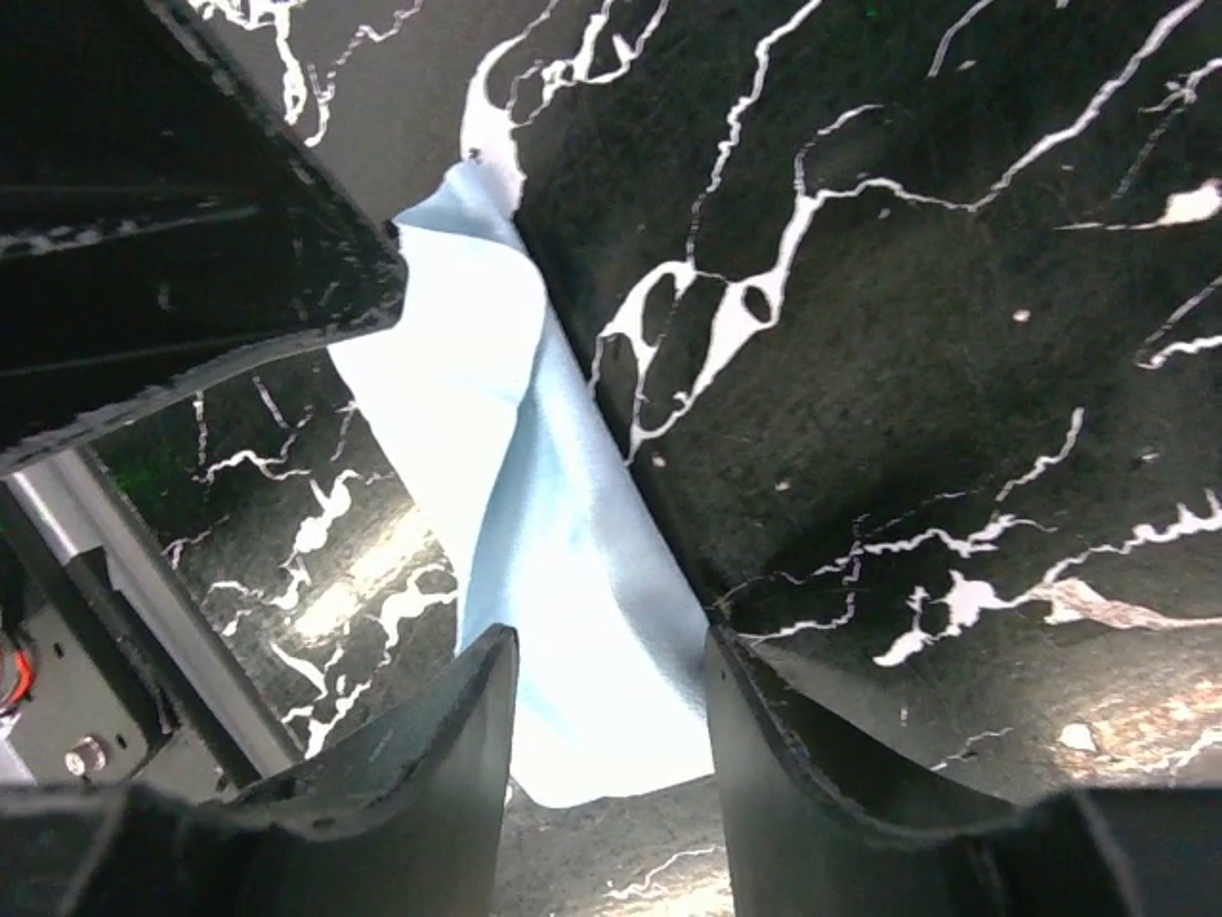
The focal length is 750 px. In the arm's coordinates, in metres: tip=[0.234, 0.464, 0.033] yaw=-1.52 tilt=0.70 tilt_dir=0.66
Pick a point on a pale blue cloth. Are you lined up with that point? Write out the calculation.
Pale blue cloth: pixel (472, 400)
Spot straight below the gripper: (622, 552)
Offset right in the picture ≈ -0.037 m
Offset up in the picture ≈ 0.029 m
Picture right, in the arm's axes = (cos(yaw), sin(yaw)) = (cos(-1.52), sin(-1.52)) = (0.051, -0.999)
Picture up, in the arm's axes = (-sin(yaw), cos(yaw)) = (0.999, 0.051)
Move = offset right · picture right + offset up · picture up = -0.037 · (0.051, -0.999) + 0.029 · (0.999, 0.051) = (0.027, 0.038) m
Goal = tip + move = (0.234, 0.464) + (0.027, 0.038) = (0.261, 0.502) m
Distance to move = √(0.027² + 0.038²) = 0.047 m
Lined up (within 0.02 m)? 0.047 ≥ 0.02, so no
